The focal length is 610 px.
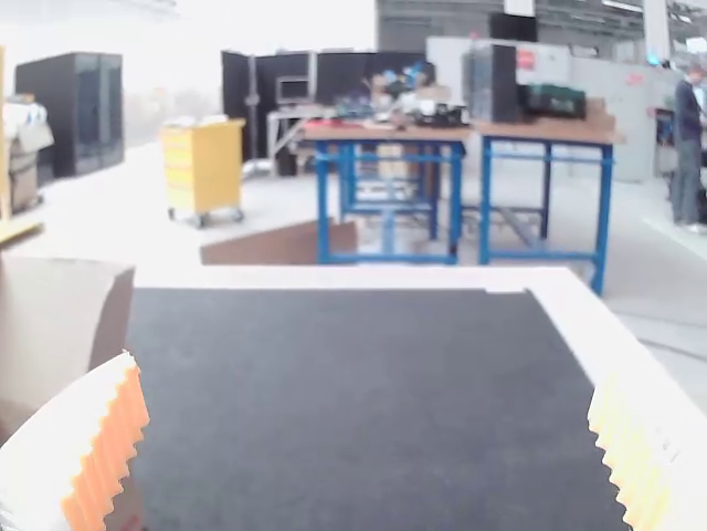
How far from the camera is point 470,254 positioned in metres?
3.686

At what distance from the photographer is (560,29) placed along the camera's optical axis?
7.556 m

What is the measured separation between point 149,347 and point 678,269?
3837 millimetres

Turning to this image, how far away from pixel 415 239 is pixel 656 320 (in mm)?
1725

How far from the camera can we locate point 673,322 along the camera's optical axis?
2809 millimetres

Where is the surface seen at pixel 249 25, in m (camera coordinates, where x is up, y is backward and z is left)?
(3.419, -7.472, 1.523)

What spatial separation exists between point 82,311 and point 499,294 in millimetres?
708

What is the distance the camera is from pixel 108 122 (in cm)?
657.4

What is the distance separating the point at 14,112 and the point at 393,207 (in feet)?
13.021

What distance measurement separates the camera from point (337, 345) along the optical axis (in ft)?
2.556

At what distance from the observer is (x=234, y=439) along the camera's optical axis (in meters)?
0.557

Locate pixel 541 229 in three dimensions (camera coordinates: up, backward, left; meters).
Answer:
(0.346, -4.112, -1.262)

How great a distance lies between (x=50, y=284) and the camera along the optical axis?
424mm

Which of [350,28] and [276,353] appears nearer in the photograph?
[276,353]

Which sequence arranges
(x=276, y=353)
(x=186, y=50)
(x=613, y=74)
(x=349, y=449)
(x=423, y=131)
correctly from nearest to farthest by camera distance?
(x=349, y=449) → (x=276, y=353) → (x=423, y=131) → (x=613, y=74) → (x=186, y=50)

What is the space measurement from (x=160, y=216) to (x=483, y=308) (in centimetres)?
444.1

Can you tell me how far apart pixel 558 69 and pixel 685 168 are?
2716mm

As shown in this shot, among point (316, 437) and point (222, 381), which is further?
point (222, 381)

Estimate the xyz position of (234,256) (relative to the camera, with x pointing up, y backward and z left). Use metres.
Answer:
(0.110, -2.912, 0.616)

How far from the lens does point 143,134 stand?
7.139m

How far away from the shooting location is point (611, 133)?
2644 millimetres

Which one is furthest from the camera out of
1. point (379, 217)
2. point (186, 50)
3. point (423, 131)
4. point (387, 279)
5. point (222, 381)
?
point (186, 50)

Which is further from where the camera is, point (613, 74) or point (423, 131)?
point (613, 74)
